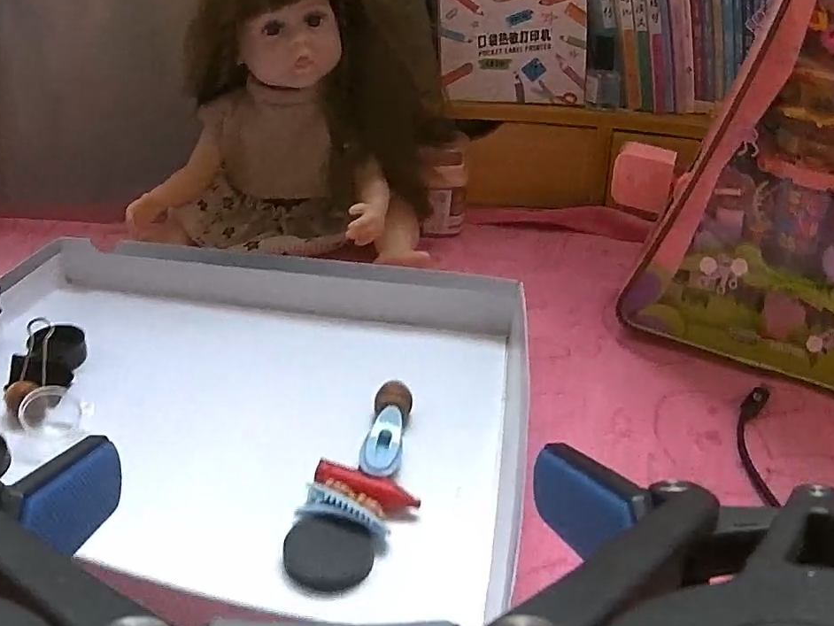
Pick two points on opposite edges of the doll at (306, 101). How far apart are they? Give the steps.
Real size: about 18.7 cm
Endpoints: (189, 82), (449, 126)
Size in pixels = sqrt((449 - 189)^2 + (126 - 82)^2) = 264 px
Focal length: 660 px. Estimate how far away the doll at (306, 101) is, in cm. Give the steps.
Distance = focal length * real size / size in pixels = 660 * 18.7 / 264 = 46.8 cm
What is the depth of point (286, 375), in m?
0.336
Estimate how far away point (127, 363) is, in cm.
34.5
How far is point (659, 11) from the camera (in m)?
0.451
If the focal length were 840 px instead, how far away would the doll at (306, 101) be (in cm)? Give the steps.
Distance = focal length * real size / size in pixels = 840 * 18.7 / 264 = 59.5 cm
